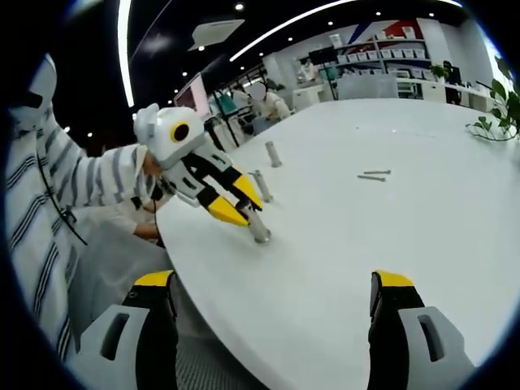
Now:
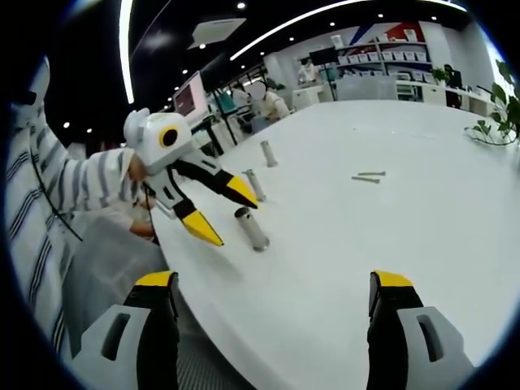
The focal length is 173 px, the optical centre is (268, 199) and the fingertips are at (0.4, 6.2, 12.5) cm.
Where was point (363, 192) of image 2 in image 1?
[367, 191]
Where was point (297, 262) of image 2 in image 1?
[303, 260]
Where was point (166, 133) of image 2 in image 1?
[177, 128]
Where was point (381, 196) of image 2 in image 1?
[384, 194]
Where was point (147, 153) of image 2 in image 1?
[159, 148]
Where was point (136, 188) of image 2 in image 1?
[151, 182]
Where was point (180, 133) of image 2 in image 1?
[192, 128]
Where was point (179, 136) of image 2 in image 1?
[191, 130]
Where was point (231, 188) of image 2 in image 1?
[238, 188]
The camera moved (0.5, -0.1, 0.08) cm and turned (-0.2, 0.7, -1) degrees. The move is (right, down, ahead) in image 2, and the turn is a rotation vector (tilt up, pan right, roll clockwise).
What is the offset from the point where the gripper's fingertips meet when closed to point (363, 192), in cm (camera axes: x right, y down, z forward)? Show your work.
In image 1: (367, 191)
Lens distortion: too large to triangulate
Estimated depth: about 24.2 cm
Right of the camera: about 14.9 cm
Down from the camera: about -1.0 cm
Offset = (right, down, depth) - fingertips = (14.9, -1.0, 24.2) - (0.4, 6.2, 12.5) = (14.5, -7.2, 11.7) cm
Is that point where the fingertips would close? no
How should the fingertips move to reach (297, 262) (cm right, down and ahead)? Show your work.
In image 1: (303, 260)
Lens distortion: small
With the camera's turn undone = (303, 260) rotated by (0.2, -0.7, 1) degrees = (300, 260)
Parallax in x = 300 - 297 = 3 px, too small to triangulate
Estimated depth: about 19.4 cm
Right of the camera: about 3.4 cm
Down from the camera: about 7.5 cm
Offset = (right, down, depth) - fingertips = (3.4, 7.5, 19.4) - (0.4, 6.2, 12.5) = (3.0, 1.3, 6.9) cm
Is that point where the fingertips would close? no
